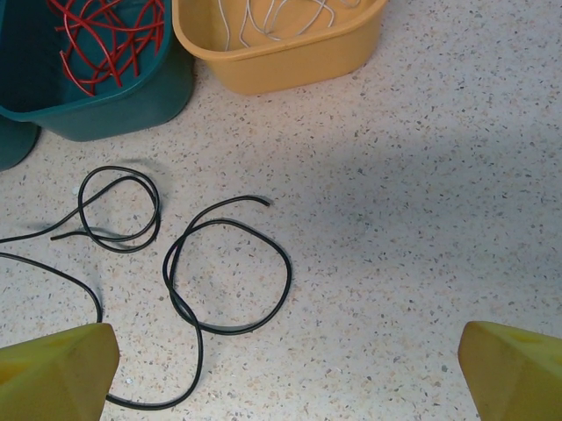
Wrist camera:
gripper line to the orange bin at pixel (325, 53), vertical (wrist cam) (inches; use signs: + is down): -3
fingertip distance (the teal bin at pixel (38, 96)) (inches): 14
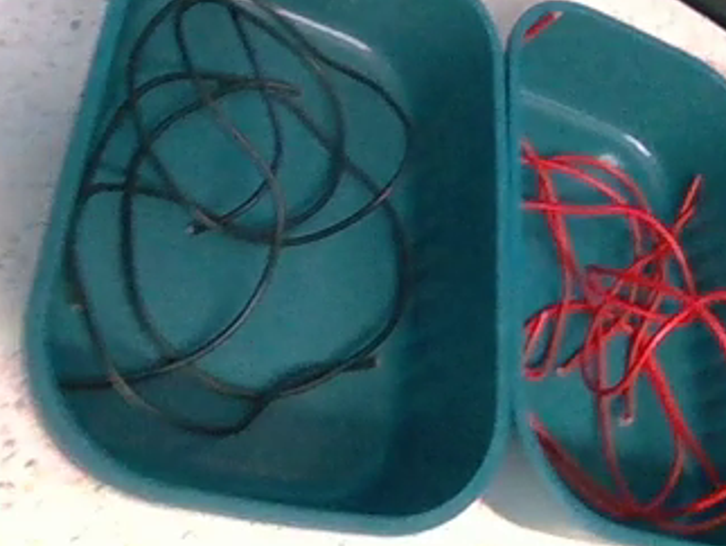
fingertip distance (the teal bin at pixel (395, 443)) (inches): 10
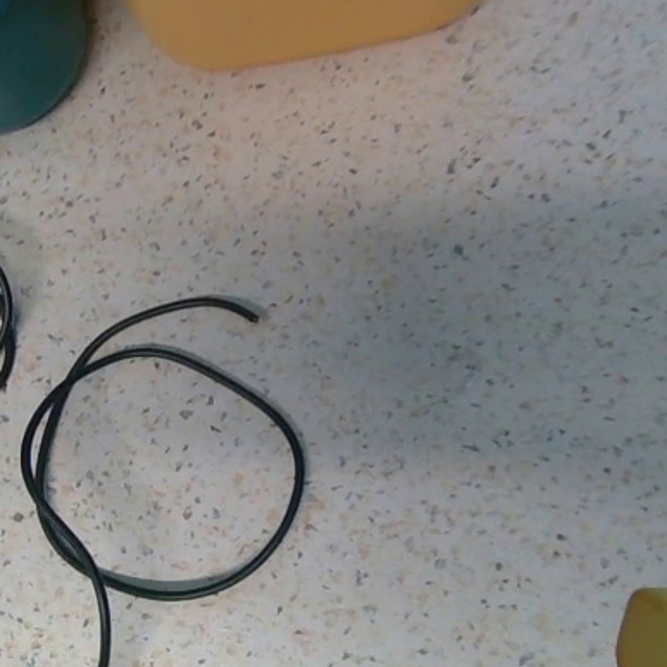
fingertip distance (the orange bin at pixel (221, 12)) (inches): 8
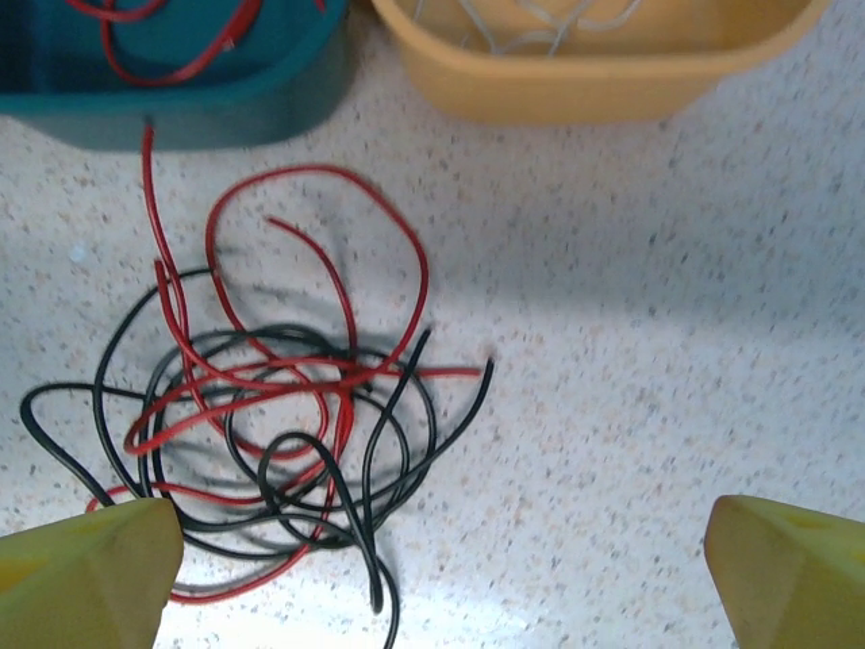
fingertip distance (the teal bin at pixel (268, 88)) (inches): 6
